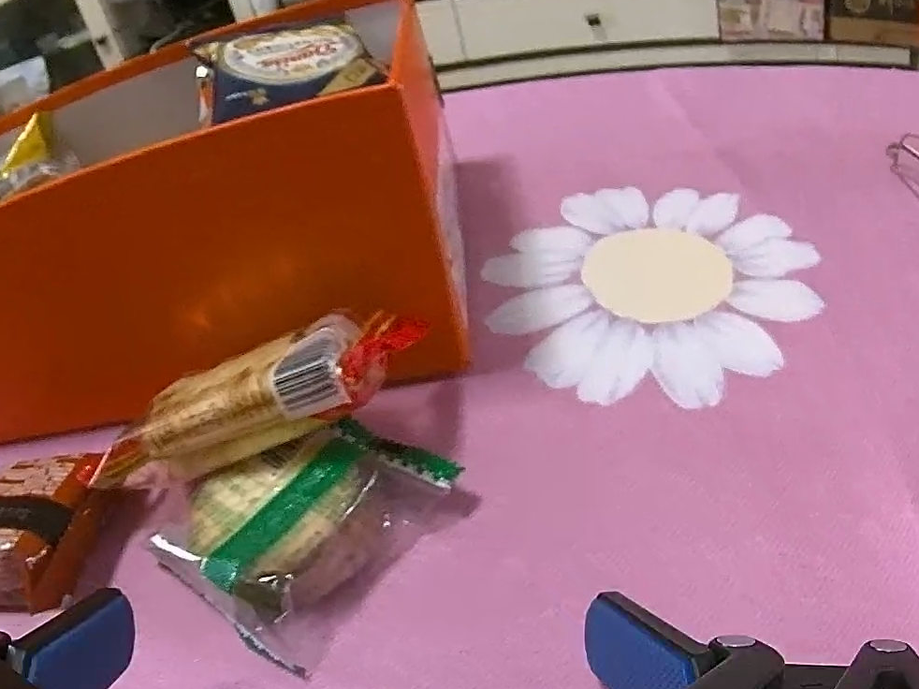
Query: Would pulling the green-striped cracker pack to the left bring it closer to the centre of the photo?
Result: no
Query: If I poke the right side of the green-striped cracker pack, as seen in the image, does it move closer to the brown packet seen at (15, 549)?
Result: yes
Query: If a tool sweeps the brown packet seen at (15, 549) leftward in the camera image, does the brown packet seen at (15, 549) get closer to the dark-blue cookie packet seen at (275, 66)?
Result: no
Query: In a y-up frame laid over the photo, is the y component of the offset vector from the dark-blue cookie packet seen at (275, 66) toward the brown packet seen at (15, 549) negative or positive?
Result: negative
